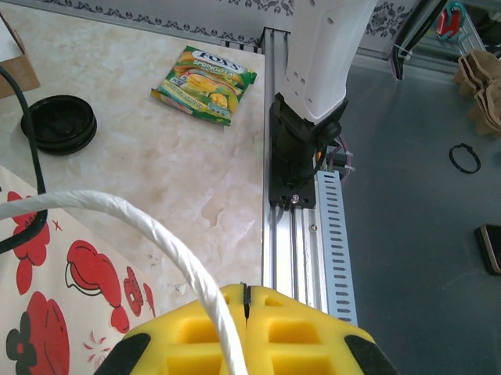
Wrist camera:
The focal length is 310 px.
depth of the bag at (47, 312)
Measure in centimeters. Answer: around 15.8 cm
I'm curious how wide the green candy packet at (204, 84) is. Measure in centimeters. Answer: around 12.6 cm
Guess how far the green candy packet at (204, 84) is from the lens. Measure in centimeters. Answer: around 49.8 cm
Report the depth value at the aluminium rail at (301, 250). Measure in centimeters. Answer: around 43.4 cm
